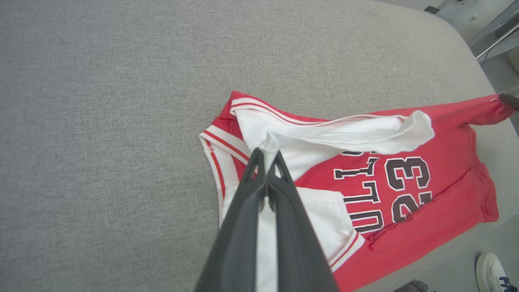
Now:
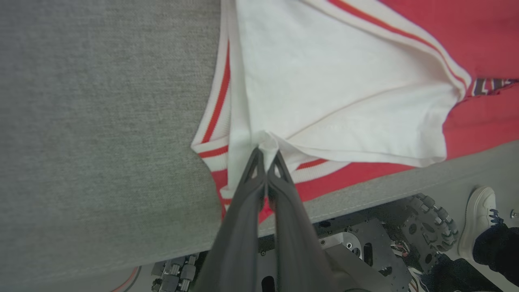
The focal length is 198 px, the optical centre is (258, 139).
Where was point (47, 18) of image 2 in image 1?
[118, 239]
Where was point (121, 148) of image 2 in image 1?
out of view
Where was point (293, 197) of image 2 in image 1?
on the gripper
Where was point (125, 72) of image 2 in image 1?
[160, 263]
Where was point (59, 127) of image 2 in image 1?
out of view
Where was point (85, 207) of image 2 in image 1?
out of view
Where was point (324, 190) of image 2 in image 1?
out of view
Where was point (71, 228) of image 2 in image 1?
out of view
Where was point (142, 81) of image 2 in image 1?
[170, 267]
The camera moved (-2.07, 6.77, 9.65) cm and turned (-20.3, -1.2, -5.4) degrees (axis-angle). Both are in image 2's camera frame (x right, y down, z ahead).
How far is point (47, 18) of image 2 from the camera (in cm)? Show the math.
Same point in image 1: (118, 239)
Lens distortion: too large to triangulate
Depth ≈ 8.5 cm
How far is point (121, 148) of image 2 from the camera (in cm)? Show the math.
Same point in image 1: out of view, so can't triangulate
Depth ≈ 10.4 cm
